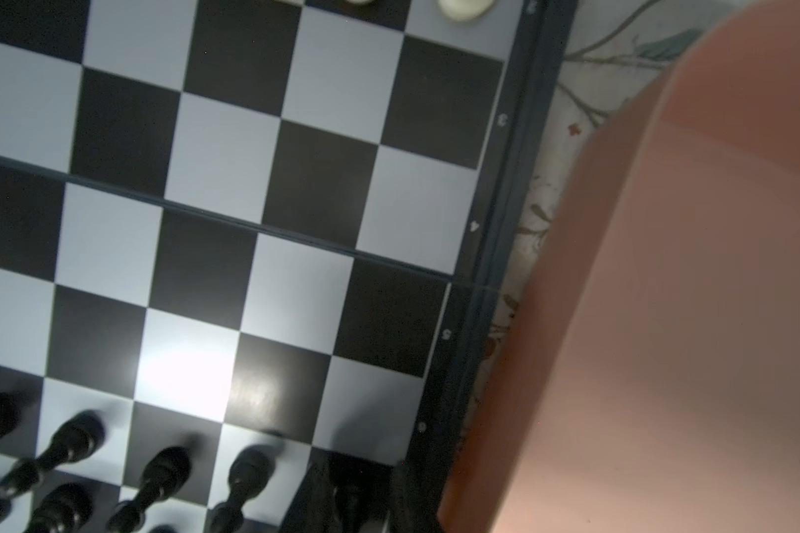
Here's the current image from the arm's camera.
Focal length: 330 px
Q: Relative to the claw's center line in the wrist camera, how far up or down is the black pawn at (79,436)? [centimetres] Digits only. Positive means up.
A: 1.0
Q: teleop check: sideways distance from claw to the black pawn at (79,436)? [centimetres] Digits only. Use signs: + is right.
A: -7.9
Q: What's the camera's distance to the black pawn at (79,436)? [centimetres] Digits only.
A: 9.5
